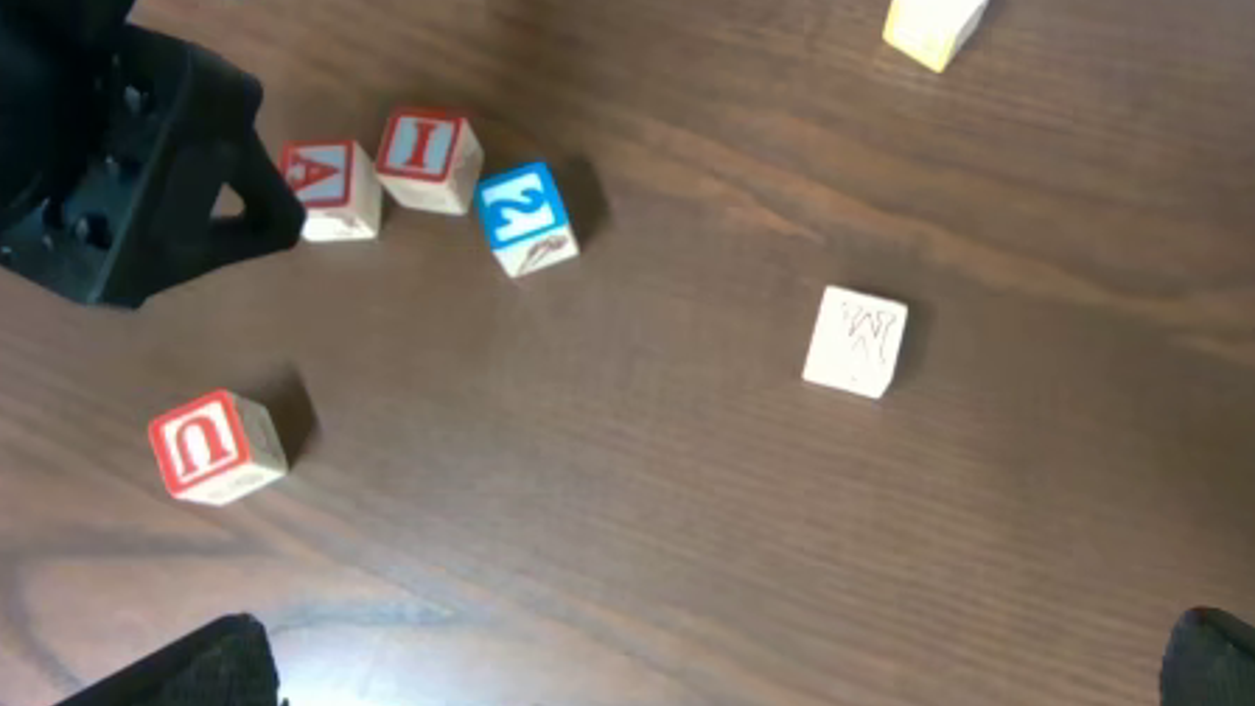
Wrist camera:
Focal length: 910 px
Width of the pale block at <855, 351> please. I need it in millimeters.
About 30 millimetres.

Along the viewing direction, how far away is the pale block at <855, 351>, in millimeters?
About 324 millimetres.

